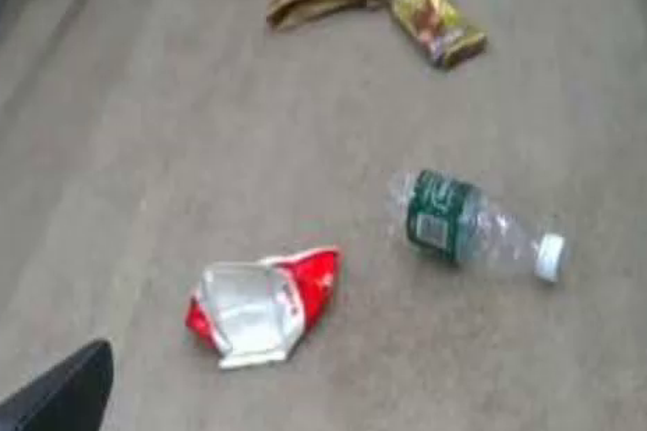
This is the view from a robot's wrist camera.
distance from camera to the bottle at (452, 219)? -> 0.658 meters
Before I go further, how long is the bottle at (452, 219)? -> 0.178 meters
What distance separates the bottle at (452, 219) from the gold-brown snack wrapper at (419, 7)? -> 0.406 meters
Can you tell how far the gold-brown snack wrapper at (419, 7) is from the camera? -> 0.983 meters
